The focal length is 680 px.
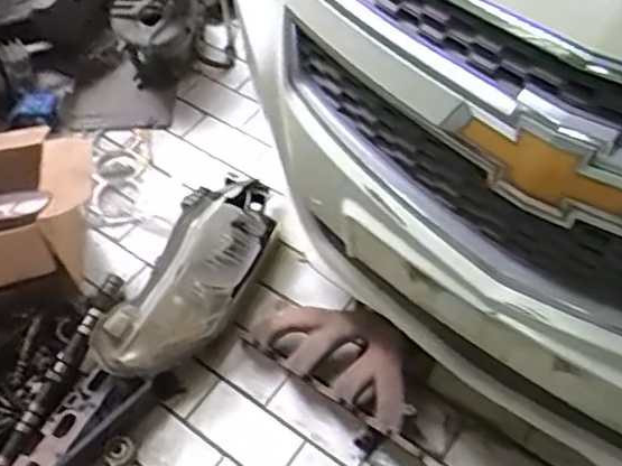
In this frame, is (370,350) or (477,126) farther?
(370,350)

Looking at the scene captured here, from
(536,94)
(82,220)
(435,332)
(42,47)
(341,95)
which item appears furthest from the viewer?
(42,47)

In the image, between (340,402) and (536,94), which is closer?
(536,94)

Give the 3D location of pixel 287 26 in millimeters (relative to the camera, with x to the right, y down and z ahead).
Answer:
(-32, -282, 925)

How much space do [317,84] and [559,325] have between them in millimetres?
447

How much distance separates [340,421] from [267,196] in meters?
0.500

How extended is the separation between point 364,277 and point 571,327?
1.260 feet

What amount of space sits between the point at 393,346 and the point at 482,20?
648 mm

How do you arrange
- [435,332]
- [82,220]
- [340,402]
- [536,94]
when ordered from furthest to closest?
[82,220] → [340,402] → [435,332] → [536,94]

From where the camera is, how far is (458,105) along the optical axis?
0.747 meters

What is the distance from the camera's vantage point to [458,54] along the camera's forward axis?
2.463 feet

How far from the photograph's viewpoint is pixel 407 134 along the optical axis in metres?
0.852

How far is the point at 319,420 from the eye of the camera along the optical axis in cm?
119.8

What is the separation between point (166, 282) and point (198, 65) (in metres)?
0.770

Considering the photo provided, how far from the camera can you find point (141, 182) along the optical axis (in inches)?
60.54

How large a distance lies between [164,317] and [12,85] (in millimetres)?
769

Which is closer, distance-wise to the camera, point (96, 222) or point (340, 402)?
point (340, 402)

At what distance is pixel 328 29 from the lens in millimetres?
854

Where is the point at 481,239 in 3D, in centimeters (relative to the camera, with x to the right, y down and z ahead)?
(20.9, 0.8, 83.7)

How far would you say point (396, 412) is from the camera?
1.138 metres

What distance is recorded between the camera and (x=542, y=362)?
2.760 feet

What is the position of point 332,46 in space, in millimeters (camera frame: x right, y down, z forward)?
(27, -236, 860)

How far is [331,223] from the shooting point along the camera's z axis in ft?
3.392
